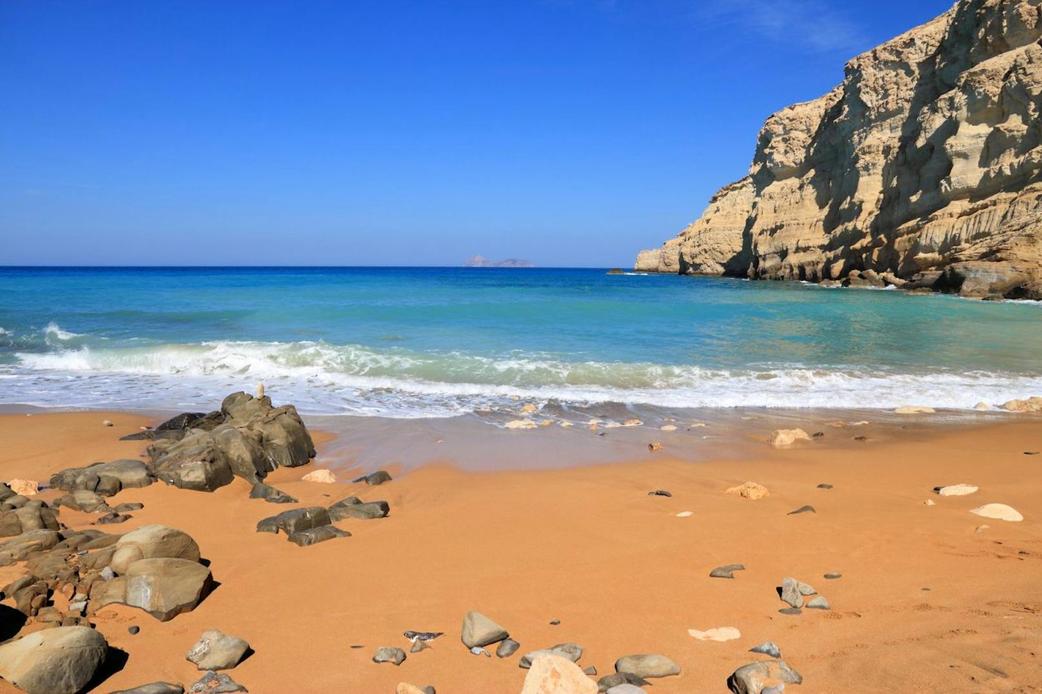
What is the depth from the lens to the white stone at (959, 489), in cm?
563.7
